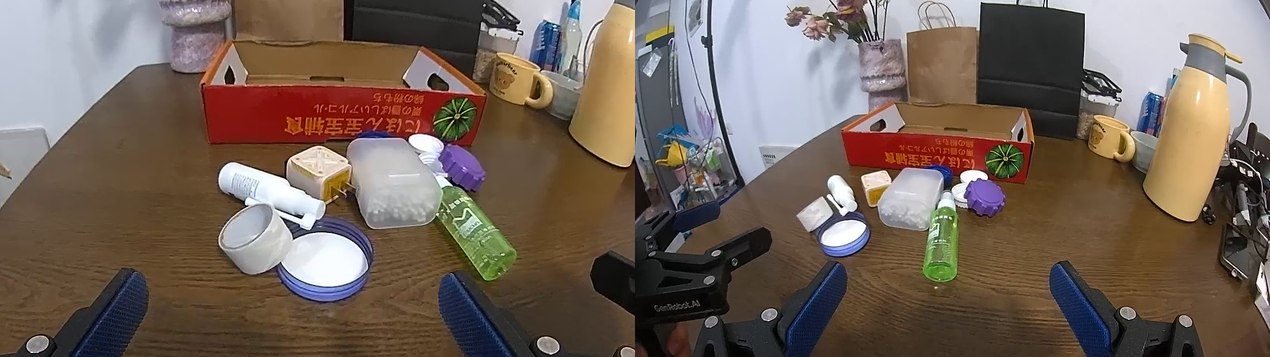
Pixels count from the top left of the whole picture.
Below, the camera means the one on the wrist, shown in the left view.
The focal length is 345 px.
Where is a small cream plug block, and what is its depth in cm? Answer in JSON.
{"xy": [319, 168], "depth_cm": 28.2}
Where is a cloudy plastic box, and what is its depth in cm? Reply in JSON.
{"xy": [394, 185], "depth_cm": 24.9}
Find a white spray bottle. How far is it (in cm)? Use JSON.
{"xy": [264, 192], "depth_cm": 27.0}
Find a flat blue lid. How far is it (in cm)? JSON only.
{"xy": [327, 260], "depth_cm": 23.3}
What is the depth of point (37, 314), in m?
0.178
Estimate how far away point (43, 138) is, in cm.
75.6
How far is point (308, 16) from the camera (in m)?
0.572
